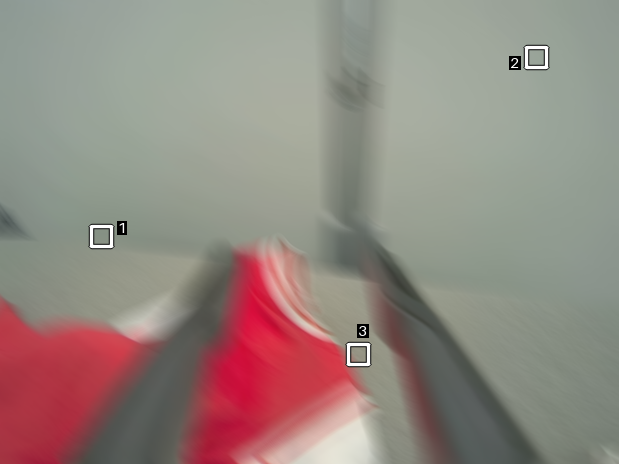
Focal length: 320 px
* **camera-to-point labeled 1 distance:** 776 millimeters
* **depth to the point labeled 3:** 265 millimeters
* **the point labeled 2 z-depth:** 392 millimeters
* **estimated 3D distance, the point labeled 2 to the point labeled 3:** 415 millimeters
